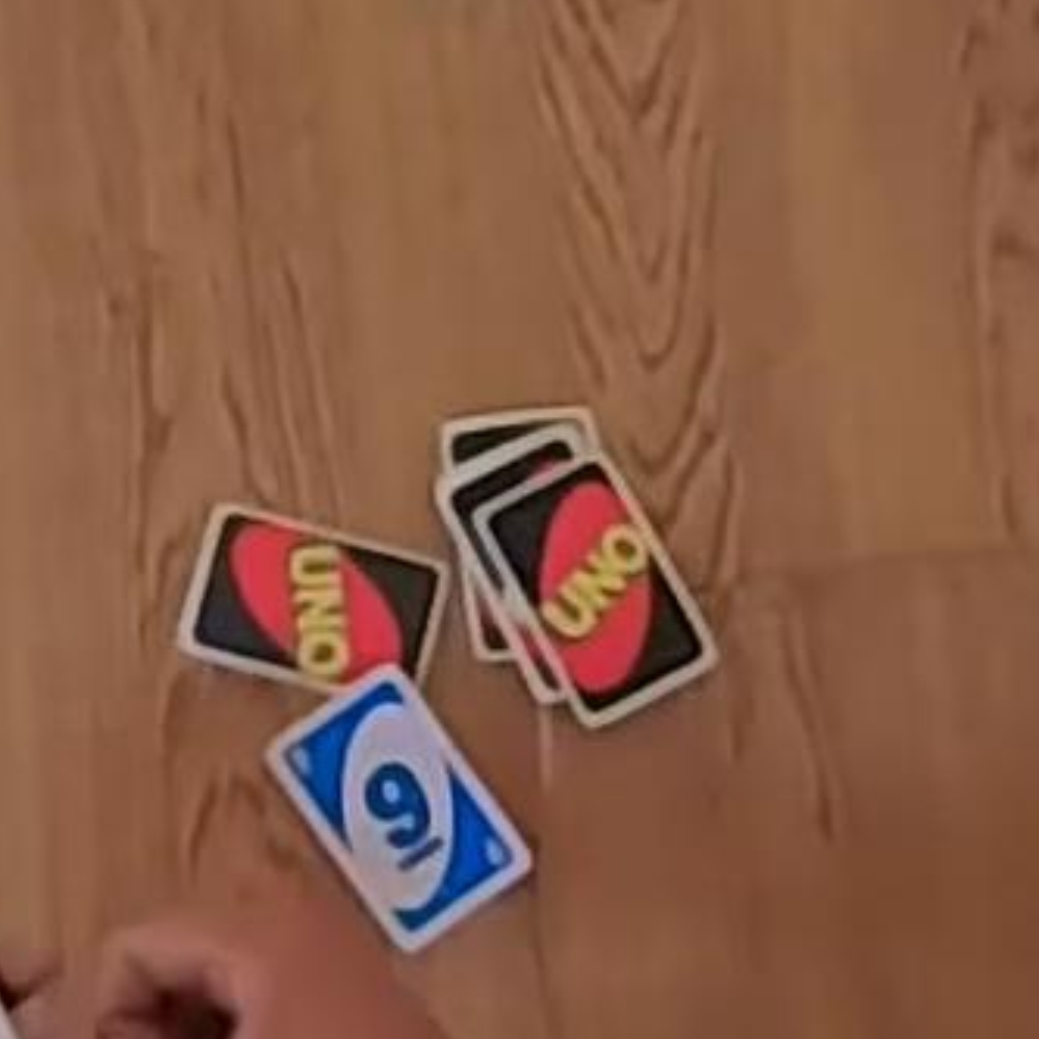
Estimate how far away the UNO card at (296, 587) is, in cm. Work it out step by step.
Opposite edges: (191, 575), (434, 643)
Actual size ~ 8.5 cm
Apparent size = sqrt((434 - 191)**2 + (643 - 575)**2) = 252 px
Focal length ~ 2290 px
Depth = focal length * actual size / apparent size = 2290 * 8.5 / 252 = 77.2 cm
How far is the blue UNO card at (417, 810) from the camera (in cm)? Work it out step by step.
Opposite edges: (323, 702), (473, 917)
Actual size ~ 8.8 cm
Apparent size = sqrt((473 - 323)**2 + (917 - 702)**2) = 262 px
Depth = focal length * actual size / apparent size = 2290 * 8.8 / 262 = 76.9 cm
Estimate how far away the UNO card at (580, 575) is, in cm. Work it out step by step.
Opposite edges: (533, 482), (649, 706)
Actual size ~ 8.6 cm
Apparent size = sqrt((649 - 533)**2 + (706 - 482)**2) = 252 px
Depth = focal length * actual size / apparent size = 2290 * 8.6 / 252 = 78.2 cm
